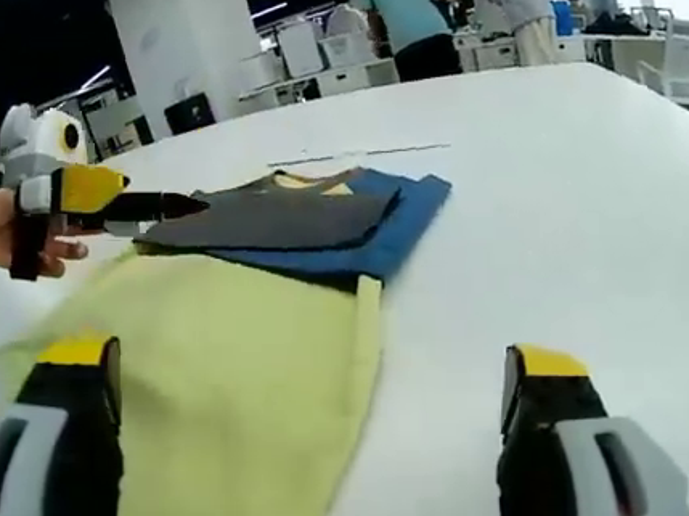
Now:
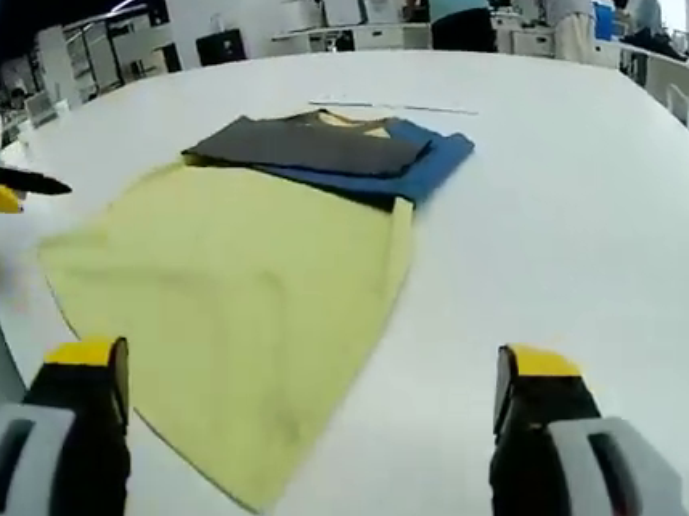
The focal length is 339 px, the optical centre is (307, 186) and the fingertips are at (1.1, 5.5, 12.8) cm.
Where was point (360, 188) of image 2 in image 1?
[319, 268]
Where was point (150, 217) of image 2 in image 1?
[97, 321]
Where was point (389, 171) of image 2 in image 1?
[351, 239]
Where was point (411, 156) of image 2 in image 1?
[377, 215]
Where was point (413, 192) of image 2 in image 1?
[381, 263]
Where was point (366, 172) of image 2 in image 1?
[326, 245]
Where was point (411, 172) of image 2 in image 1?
[379, 235]
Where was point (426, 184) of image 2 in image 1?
[397, 245]
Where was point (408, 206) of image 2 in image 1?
[375, 284]
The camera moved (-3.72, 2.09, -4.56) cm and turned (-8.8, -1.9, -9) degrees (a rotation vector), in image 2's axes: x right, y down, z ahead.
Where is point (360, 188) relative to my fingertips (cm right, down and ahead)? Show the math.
Same point in image 1: (319, 268)
Lens distortion: small
Without the rotation = (319, 268) rotated by (8.8, 1.9, 9) degrees = (321, 216)
Parallax in x = 321 - 360 = -39 px
Pixels from centre = 321 - 307 = 14 px
Depth = (focal length × move right - pixels from centre × move ahead) / parallax = (339 × (-3.72) - 14 × (-4.56)) / (-39) = (-1261.08 - (-63.84)) / (-39) = -1197.24 / (-39) = 30.7 cm
Right of the camera = (x - centre x) × depth / focal length = (360 - 307) × 30.7 / 339 = 4.8 cm
Down from the camera = (y - centre y) × depth / focal length = (188 - 186) × 30.7 / 339 = 0.2 cm
From the fingertips = (right, down, depth) - fingertips = (4.8, 0.2, 30.7) - (1.1, 5.5, 12.8) = (3.7, -5.3, 17.9) cm
Is that point where the fingertips would close? no
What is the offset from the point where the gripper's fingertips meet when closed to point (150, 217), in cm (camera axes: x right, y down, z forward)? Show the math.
Same point in image 1: (97, 321)
Lens distortion: too large to triangulate
Depth by eye ≈ 32.4 cm
Right of the camera ≈ -16.3 cm
Down from the camera ≈ 3.2 cm
From the fingertips = (right, down, depth) - fingertips = (-16.3, 3.2, 32.4) - (1.1, 5.5, 12.8) = (-17.4, -2.3, 19.6) cm
Is that point where the fingertips would close? no
